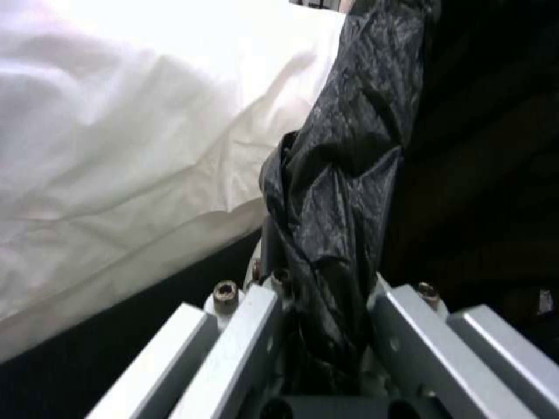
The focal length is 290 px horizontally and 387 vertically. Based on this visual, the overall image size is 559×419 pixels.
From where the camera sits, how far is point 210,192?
313 millimetres

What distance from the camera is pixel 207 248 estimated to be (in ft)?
1.184

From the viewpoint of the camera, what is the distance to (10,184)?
0.194 meters

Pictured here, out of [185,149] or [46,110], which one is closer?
[46,110]

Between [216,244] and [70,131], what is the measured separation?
19.3 centimetres

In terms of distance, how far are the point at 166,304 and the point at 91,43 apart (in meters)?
0.227

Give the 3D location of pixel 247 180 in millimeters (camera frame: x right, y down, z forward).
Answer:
(-40, -25, 343)

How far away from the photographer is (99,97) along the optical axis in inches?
8.59

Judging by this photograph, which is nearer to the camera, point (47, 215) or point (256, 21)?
point (47, 215)

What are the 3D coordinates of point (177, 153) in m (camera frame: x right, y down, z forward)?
(-0.098, -0.038, 0.270)

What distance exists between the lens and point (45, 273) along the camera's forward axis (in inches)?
8.66

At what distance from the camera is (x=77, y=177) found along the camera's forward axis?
0.713 ft

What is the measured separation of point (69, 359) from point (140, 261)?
0.321 ft

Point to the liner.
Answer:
[335,233]

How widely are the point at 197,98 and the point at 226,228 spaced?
13.7 cm

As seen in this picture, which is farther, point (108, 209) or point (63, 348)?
point (63, 348)

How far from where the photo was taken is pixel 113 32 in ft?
0.743

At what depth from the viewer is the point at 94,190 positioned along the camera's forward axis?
22.8 centimetres
